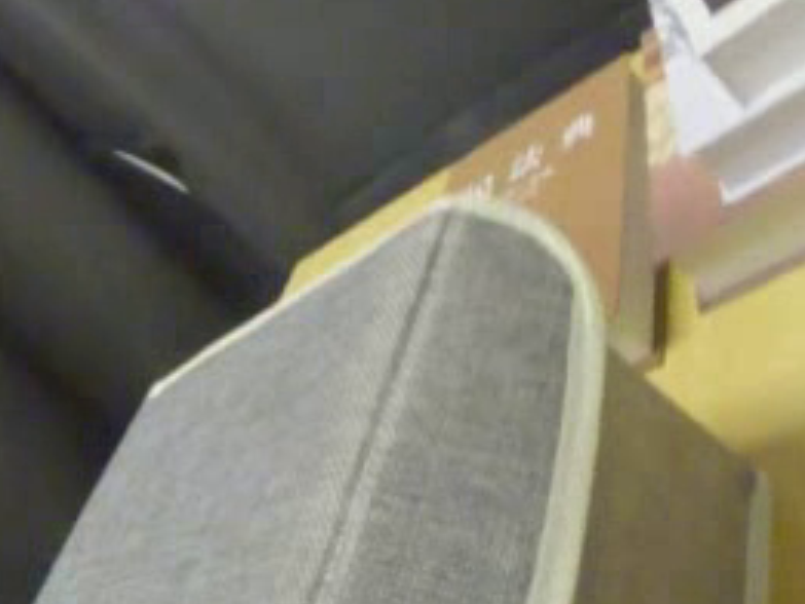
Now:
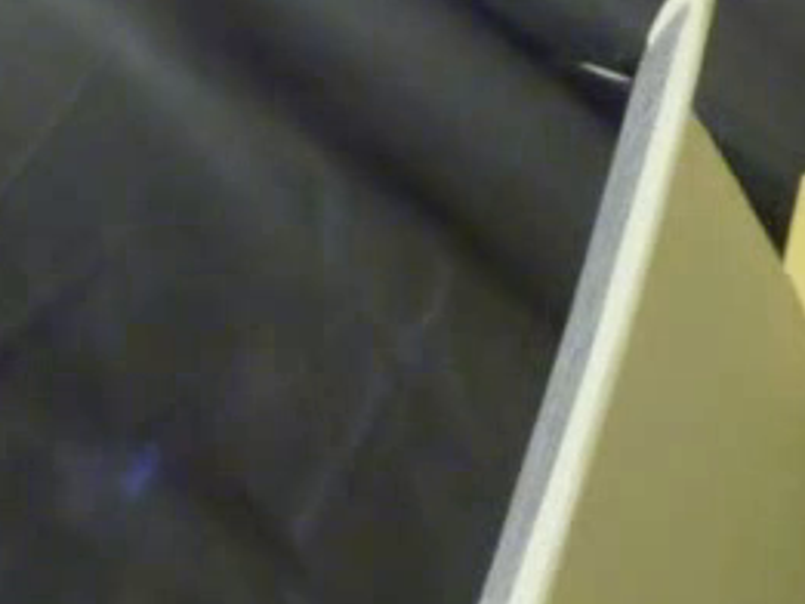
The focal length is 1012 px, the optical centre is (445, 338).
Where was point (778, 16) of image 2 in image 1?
[290, 114]
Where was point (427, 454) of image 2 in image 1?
out of view
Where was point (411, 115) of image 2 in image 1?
out of view
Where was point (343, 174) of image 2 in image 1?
out of view
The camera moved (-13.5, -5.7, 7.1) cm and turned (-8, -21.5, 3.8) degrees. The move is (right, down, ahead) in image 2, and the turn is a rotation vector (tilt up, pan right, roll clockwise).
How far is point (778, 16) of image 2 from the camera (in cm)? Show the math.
In image 1: (290, 114)
Lens distortion: too large to triangulate
Depth ≈ 88.9 cm
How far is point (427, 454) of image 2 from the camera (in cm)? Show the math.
In image 1: out of view, so can't triangulate
Depth ≈ 89.4 cm
